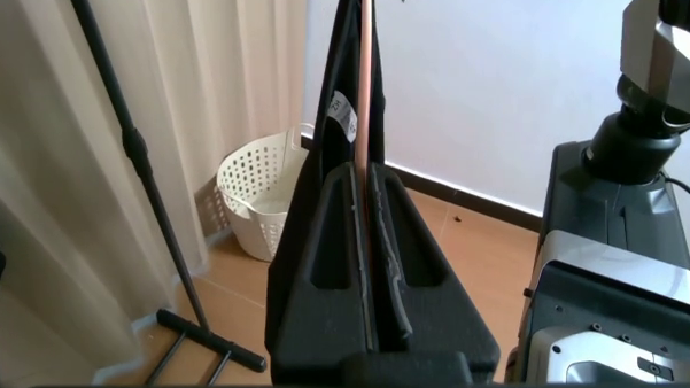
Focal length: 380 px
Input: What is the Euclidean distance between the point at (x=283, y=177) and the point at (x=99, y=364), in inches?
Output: 36.2 inches
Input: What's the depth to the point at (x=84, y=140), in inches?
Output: 29.0 inches
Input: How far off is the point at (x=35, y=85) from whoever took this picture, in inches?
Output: 24.7 inches
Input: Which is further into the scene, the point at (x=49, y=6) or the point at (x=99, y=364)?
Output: The point at (x=99, y=364)
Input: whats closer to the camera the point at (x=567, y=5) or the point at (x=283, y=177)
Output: The point at (x=567, y=5)
